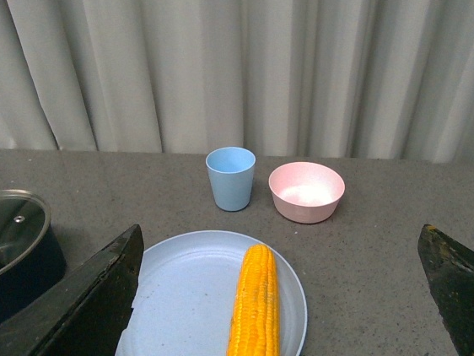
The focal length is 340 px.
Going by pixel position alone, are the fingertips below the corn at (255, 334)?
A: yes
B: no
B
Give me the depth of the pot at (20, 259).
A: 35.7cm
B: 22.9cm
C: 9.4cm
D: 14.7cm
A
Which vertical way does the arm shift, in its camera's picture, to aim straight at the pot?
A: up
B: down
B
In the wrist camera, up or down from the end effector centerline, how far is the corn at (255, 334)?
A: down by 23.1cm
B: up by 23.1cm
A
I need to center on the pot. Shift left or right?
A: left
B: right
A
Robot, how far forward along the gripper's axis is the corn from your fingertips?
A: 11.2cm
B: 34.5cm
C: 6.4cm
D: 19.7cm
A
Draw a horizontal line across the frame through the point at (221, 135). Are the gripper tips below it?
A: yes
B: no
A
